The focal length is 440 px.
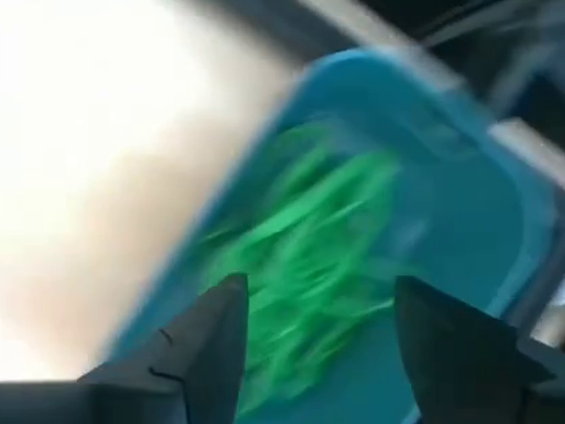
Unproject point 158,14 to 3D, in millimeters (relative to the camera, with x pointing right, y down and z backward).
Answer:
(-48, -77, -171)

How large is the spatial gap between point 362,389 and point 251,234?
0.079 metres

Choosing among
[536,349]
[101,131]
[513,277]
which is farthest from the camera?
[101,131]

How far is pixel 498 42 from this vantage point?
0.573 feet

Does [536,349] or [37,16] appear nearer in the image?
[536,349]

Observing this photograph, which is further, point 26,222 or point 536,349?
point 26,222

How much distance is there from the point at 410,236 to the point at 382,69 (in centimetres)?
8.8

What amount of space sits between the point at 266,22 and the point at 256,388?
0.148 meters

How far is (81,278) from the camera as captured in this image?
0.602 feet

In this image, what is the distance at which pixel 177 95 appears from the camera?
0.583 feet

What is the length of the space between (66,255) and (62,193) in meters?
0.026

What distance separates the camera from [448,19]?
18.6 centimetres

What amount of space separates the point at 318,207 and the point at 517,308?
11.5 cm

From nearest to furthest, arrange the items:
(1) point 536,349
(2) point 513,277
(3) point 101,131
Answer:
(1) point 536,349
(2) point 513,277
(3) point 101,131

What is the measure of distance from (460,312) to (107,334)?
15.7 centimetres

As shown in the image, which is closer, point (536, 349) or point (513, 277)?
point (536, 349)

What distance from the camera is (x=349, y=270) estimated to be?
17.6 cm

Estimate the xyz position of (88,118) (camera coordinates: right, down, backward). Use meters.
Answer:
(-0.077, -0.037, -0.173)

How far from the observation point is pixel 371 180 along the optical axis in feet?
0.576

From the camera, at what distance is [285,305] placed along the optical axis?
0.172 metres

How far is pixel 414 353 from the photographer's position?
9.2cm

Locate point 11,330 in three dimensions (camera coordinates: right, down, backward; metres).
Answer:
(-0.114, 0.049, -0.182)

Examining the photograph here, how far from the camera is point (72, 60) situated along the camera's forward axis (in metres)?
0.169
